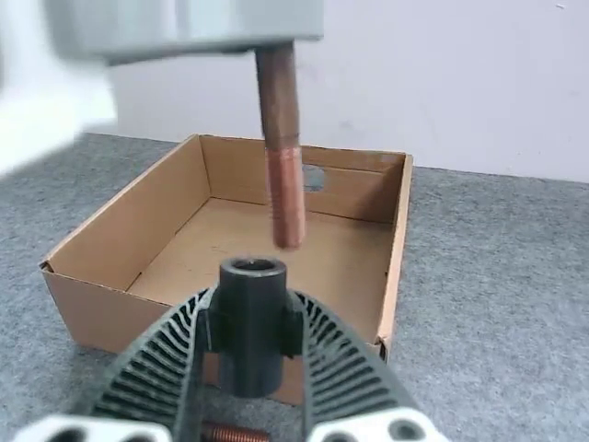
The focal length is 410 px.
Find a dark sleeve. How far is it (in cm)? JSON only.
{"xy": [250, 322], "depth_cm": 11.2}
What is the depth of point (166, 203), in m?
0.313
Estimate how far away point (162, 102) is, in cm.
48.6
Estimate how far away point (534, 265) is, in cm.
31.5
